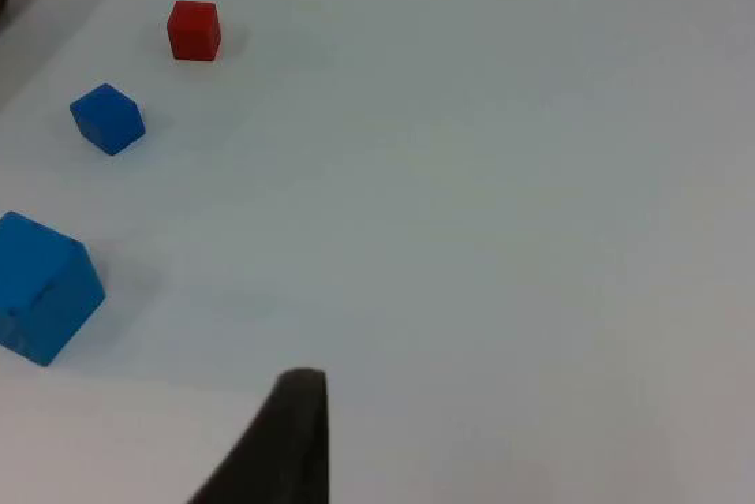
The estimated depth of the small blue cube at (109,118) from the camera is 20.4 in.
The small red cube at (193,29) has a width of 1.4 in.
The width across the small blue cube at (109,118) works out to 1.6 in.
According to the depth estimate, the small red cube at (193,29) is 22.5 in from the camera.
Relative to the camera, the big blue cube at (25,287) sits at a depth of 16.1 in.
